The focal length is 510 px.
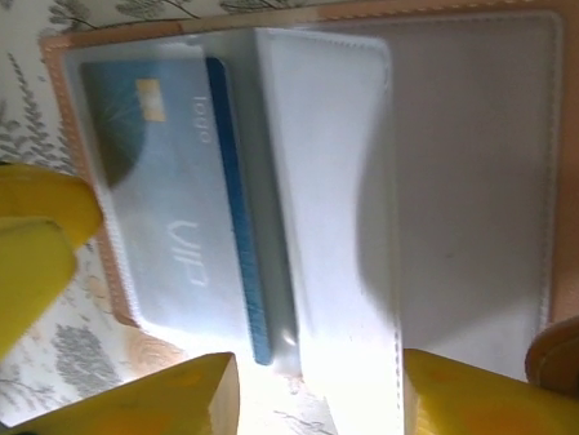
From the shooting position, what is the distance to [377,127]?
9.7 cm

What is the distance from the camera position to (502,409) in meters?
0.071

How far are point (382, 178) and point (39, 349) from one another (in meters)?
0.236

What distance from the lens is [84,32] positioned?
0.152m

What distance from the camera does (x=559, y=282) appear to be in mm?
98

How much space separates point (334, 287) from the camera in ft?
0.408

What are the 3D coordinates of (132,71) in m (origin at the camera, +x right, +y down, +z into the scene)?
(-0.040, -0.037, 0.128)

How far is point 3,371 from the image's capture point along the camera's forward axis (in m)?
0.313

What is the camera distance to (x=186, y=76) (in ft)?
0.386

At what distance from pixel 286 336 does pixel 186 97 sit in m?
0.070

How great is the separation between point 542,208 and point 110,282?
15.9 centimetres

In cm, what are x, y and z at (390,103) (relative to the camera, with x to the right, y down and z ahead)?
(1.9, -2.2, 9.4)

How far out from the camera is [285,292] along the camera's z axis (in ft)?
0.448

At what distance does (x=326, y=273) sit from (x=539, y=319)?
0.048 meters

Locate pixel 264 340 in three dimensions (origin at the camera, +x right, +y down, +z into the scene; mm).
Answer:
(-7, 34, 143)

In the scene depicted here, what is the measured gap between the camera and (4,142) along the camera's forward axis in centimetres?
20.6

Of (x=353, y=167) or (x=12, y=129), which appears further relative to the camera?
(x=12, y=129)

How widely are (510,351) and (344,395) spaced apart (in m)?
0.052

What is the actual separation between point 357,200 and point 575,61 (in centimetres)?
4.8

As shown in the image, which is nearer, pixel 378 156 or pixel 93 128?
pixel 378 156

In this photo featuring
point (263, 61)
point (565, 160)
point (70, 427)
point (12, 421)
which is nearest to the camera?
point (70, 427)

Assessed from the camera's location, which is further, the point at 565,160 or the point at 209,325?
the point at 209,325

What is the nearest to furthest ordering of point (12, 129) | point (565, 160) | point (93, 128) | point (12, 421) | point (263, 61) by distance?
point (565, 160) → point (263, 61) → point (93, 128) → point (12, 129) → point (12, 421)
